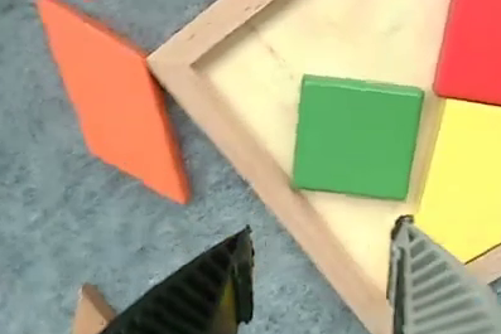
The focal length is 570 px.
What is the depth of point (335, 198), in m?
0.183
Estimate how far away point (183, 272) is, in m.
0.111
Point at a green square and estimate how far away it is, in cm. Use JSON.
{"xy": [356, 129], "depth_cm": 16.7}
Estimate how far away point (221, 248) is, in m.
0.119
